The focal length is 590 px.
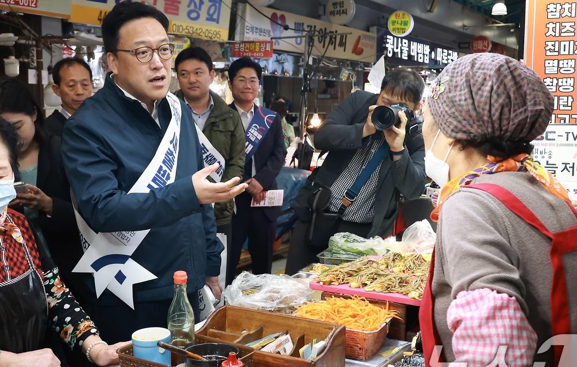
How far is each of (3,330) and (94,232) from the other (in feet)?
1.88

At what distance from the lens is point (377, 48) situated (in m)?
11.7

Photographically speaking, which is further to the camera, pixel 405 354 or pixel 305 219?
pixel 305 219

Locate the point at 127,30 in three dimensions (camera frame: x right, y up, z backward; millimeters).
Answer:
(-576, 547, -2089)

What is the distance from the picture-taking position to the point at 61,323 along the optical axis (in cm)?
182

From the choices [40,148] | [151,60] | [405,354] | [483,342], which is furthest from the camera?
[40,148]

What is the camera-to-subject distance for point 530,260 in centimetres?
106

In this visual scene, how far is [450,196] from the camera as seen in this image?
44.2 inches

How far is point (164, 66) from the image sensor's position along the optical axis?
214cm

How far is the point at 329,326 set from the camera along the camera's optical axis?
1.72m

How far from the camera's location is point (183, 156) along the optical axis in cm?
225

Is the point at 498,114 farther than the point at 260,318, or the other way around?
the point at 260,318

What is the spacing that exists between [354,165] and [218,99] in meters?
1.25

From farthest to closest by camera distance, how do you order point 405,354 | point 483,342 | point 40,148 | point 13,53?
point 13,53, point 40,148, point 405,354, point 483,342

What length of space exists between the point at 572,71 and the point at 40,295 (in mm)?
2701

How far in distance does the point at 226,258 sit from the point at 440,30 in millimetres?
13557

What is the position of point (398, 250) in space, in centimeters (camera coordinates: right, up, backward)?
(49, -30, -259)

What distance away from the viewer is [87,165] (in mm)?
1960

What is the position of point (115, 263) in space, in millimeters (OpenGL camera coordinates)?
(-612, -284, -2055)

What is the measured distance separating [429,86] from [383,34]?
1092 centimetres

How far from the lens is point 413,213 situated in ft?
12.7

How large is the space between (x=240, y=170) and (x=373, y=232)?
3.80 feet

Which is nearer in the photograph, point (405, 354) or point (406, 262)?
point (405, 354)
